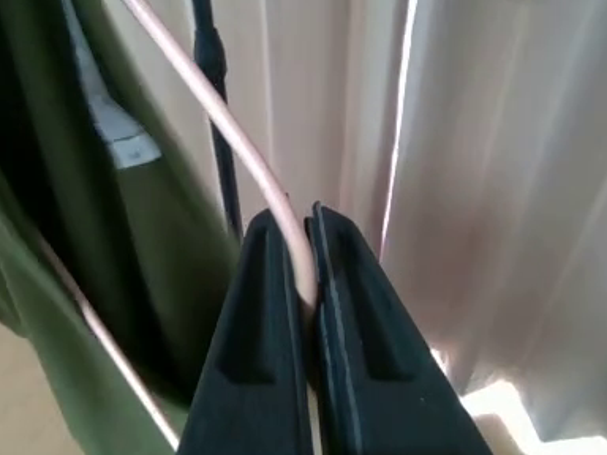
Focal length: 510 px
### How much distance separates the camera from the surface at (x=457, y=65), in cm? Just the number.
61.4

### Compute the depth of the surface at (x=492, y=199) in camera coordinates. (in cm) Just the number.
76.2

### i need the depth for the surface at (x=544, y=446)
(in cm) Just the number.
99.8

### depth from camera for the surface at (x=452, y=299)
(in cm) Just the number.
95.3

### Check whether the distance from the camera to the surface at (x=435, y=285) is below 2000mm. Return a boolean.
True

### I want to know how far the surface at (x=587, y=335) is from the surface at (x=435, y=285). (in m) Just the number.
0.246

